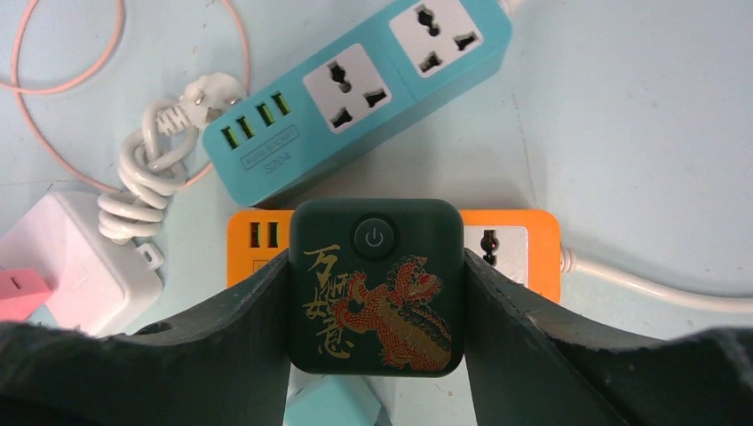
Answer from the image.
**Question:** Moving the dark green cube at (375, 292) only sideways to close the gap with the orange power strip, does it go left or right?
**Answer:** left

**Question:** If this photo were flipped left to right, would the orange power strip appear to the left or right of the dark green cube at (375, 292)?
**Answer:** right

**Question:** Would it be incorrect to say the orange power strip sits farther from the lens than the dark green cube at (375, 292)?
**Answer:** no

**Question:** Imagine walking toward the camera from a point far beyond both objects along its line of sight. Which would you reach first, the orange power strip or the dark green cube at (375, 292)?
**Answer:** the orange power strip

